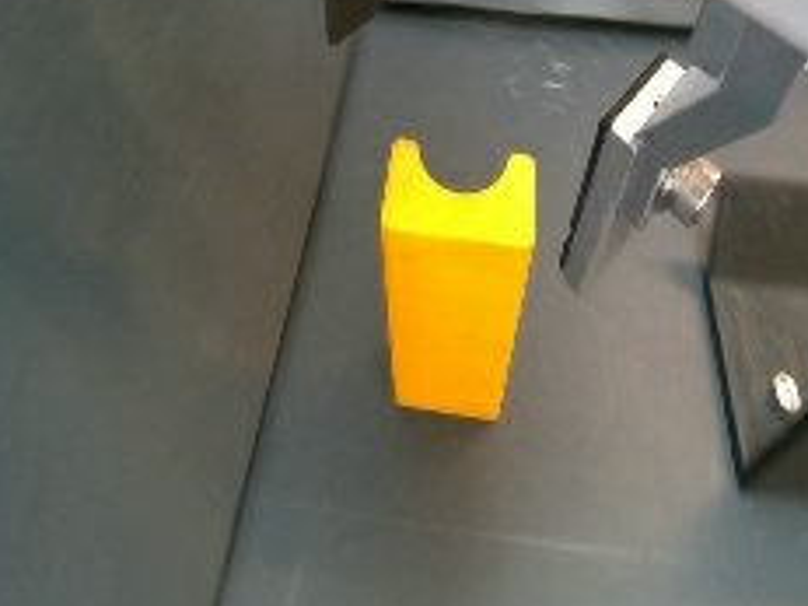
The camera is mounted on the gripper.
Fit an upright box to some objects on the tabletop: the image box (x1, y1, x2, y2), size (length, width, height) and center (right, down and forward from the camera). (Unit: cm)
yellow block: [381, 140, 535, 420]; [4.7, 2.9, 10.1]; [1.9, -0.6, 21.6] cm

